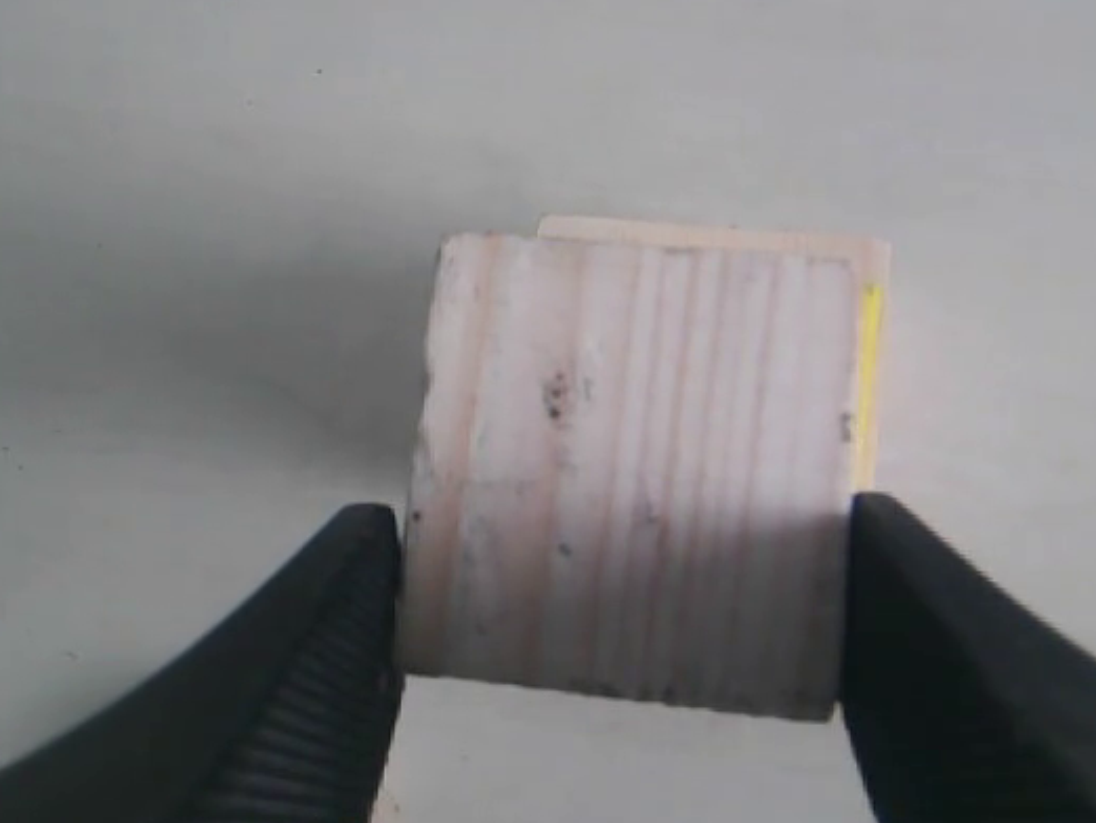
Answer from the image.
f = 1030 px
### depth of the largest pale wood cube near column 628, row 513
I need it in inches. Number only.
4.4

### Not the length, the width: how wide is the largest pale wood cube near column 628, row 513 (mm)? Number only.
47

